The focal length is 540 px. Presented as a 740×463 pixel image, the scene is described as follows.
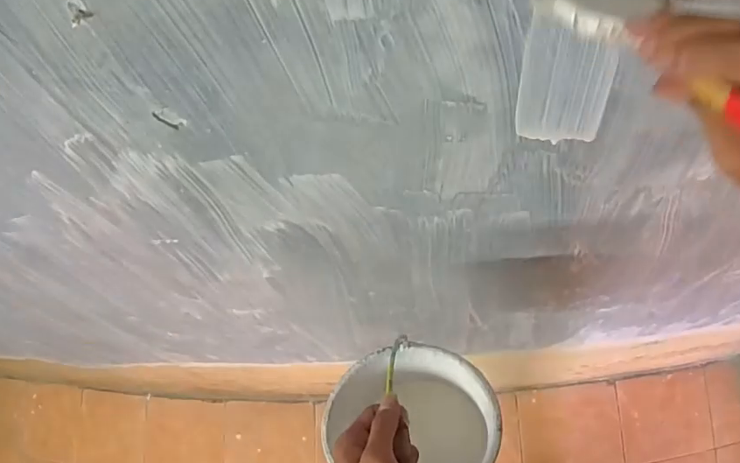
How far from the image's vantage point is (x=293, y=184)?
506 mm

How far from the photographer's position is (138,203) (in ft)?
1.76

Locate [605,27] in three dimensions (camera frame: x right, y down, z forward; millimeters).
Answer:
(118, -103, 240)

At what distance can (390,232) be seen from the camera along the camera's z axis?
597 millimetres

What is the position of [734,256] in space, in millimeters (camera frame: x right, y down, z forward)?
(557, 44, 690)

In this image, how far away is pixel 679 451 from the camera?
51.56 inches

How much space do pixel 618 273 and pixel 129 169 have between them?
650 mm

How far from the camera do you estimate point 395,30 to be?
1.098ft

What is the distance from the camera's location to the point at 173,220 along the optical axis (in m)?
0.57

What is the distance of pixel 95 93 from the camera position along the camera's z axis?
0.38 metres

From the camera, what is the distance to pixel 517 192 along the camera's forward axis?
0.52m

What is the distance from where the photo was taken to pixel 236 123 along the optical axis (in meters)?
0.42

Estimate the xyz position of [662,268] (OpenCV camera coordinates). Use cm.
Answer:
(42.8, 5.9, 70.8)
